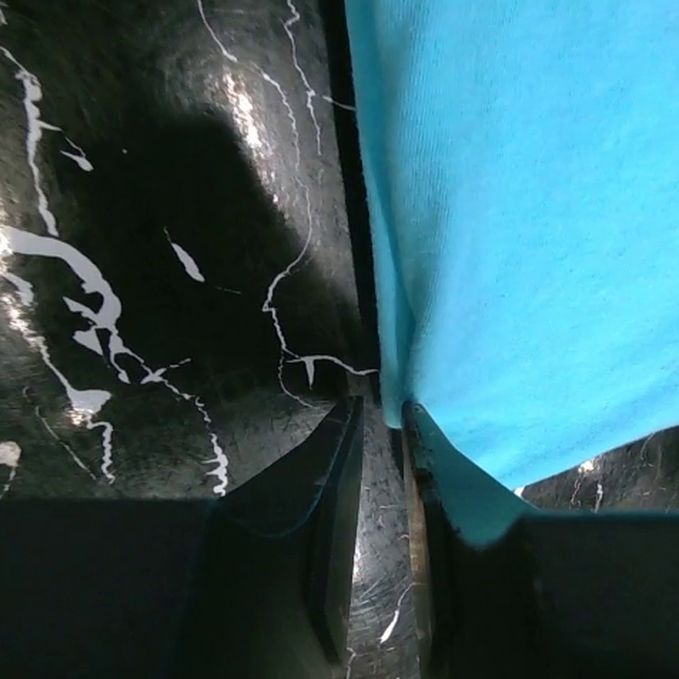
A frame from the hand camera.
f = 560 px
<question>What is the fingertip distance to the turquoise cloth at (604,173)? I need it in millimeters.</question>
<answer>~81 millimeters</answer>
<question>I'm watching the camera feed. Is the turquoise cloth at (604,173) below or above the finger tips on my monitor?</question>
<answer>above</answer>
